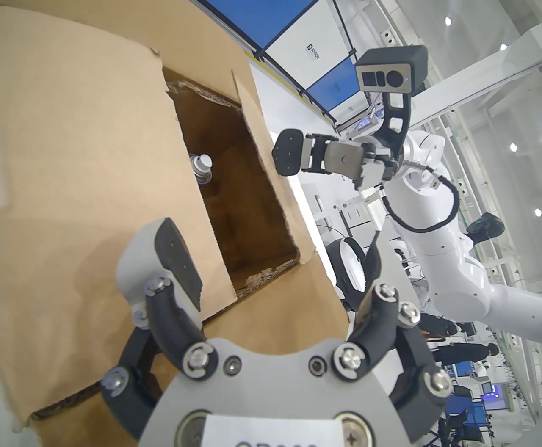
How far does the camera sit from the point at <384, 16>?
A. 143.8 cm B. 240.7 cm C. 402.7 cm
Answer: C
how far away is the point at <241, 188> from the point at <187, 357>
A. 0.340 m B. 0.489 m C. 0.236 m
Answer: A
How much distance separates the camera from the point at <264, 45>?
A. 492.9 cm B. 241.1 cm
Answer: B
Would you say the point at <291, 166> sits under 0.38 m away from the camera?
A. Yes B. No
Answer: A
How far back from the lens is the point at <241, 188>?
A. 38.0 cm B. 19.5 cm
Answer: A
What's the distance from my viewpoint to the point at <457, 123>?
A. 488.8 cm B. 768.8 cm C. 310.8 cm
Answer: A
